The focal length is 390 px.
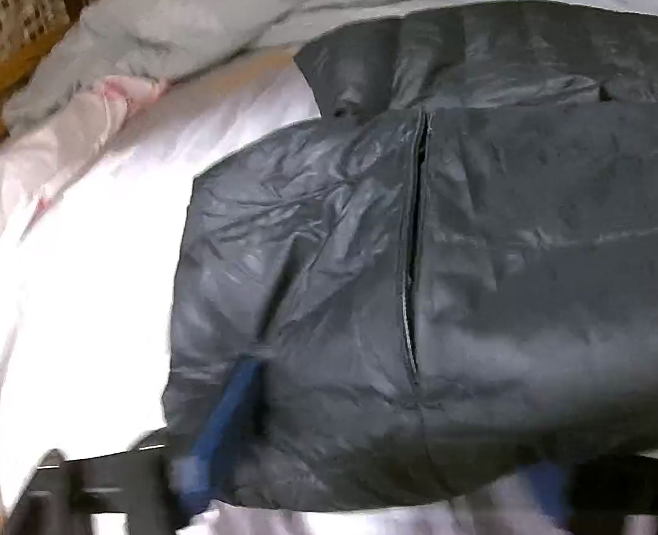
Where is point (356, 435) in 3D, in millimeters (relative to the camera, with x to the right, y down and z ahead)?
(6, 42, 93)

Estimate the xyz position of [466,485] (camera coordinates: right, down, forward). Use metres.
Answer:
(0.034, 0.058, 0.087)

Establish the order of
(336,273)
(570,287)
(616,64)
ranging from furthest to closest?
(616,64) > (336,273) > (570,287)

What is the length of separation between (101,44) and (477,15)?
706mm

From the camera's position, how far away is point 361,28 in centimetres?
25.8

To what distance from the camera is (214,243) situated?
5.04 inches

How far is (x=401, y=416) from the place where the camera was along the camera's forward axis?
88 mm

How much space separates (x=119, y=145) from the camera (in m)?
0.458

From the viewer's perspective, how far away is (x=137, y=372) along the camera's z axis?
0.188 m

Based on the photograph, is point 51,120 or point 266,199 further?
point 51,120

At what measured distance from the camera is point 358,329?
0.324 ft

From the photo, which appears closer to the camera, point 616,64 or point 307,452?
point 307,452

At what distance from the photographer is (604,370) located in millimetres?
67

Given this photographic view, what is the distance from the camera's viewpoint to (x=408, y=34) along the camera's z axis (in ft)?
0.784

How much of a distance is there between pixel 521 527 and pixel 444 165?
0.120 m

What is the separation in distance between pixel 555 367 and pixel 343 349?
0.052 meters

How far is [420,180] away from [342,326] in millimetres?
51

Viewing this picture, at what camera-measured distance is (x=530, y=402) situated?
7.4cm

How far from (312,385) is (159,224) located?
22.4cm

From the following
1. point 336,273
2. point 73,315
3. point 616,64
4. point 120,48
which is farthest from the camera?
point 120,48

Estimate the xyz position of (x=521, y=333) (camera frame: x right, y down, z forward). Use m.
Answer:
(0.043, 0.015, 0.079)

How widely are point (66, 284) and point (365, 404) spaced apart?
28.4 cm

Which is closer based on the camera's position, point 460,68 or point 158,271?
point 460,68
